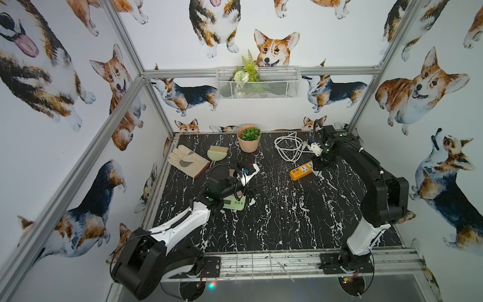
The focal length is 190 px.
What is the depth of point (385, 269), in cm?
75.5
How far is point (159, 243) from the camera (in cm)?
43.0
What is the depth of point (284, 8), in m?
0.77
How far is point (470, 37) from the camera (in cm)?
58.5
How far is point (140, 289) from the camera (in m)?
0.40
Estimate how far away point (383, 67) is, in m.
0.92
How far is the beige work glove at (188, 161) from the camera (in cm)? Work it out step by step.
Opposite edges: (182, 170), (193, 152)
Physical size ≈ 12.4 cm
Apparent size = √((193 - 182)² + (170 - 152)²) = 21 px
Depth = focal length · physical size / apparent size = 190 · 12.4 / 21 = 112.2 cm
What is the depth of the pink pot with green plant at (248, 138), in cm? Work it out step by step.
Opposite edges: (237, 138), (259, 138)
Physical size ≈ 12.3 cm
Apparent size = 259 - 237 = 22 px
Depth = focal length · physical size / apparent size = 190 · 12.3 / 22 = 106.2 cm
